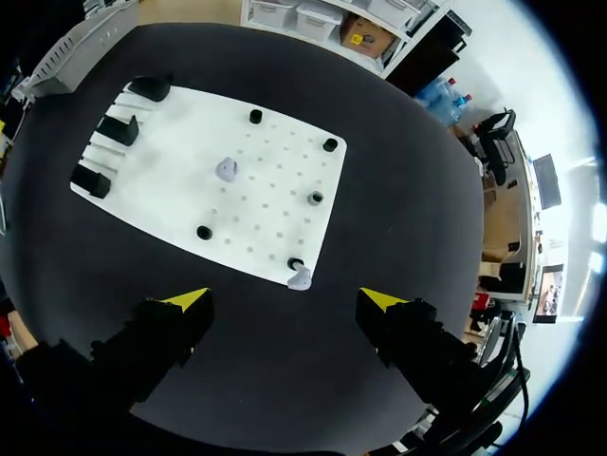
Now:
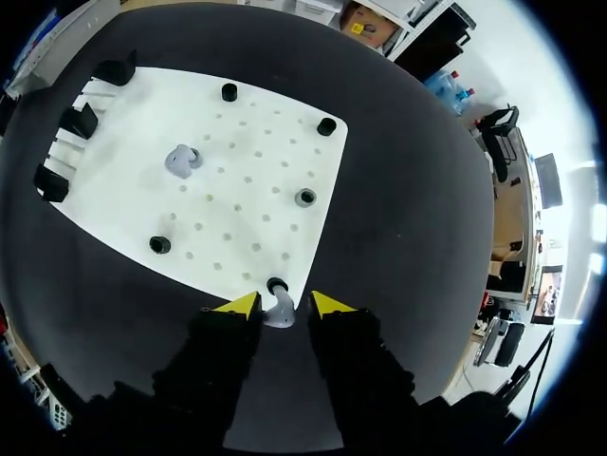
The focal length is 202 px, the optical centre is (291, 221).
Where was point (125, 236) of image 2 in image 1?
[171, 226]
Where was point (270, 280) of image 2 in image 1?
[290, 259]
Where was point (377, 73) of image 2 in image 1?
[372, 94]
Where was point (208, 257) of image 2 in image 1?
[242, 243]
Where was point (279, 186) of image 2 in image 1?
[295, 190]
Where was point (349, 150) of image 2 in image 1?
[348, 163]
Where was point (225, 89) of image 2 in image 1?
[252, 114]
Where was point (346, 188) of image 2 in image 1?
[346, 192]
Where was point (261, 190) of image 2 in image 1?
[282, 193]
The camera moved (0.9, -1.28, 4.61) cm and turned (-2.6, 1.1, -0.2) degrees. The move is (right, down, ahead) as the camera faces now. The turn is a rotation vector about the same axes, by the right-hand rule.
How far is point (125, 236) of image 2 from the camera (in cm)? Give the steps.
In image 1: (171, 226)
Lens distortion: too large to triangulate
Depth by eye ~ 10.6 cm
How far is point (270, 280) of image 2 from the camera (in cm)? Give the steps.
In image 1: (290, 259)
Lens distortion: small
Corrected for the turn = (290, 259) rotated by (2.6, -1.1, 0.2) degrees = (286, 250)
Shift in y = 250 - 280 = -30 px
Pixels from centre = 250 - 221 = 29 px
Depth = (focal length * move down - pixels from centre * move ahead) / shift = (202 * (-1.28) - 29 * 4.61) / (-30) = (-258.56 - 133.69) / (-30) = -392.25 / (-30) = 13.1 cm
